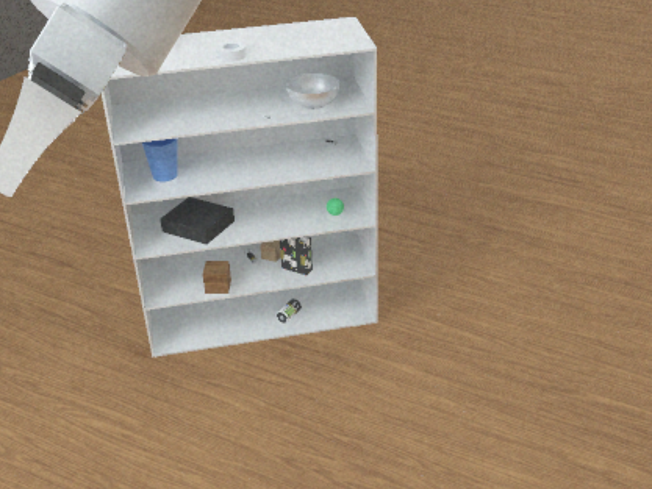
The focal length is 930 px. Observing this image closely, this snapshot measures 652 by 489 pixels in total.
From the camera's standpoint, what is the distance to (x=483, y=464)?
5.956ft

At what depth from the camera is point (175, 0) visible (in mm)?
454

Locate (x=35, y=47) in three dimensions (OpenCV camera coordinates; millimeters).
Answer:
(-127, -85, 418)

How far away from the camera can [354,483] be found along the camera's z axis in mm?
1786

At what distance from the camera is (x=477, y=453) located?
184.2cm

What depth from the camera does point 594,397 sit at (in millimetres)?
1970

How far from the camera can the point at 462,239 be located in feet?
8.27

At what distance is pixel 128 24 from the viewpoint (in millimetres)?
440

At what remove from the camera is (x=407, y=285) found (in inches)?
92.55

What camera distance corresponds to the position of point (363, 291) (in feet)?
7.63
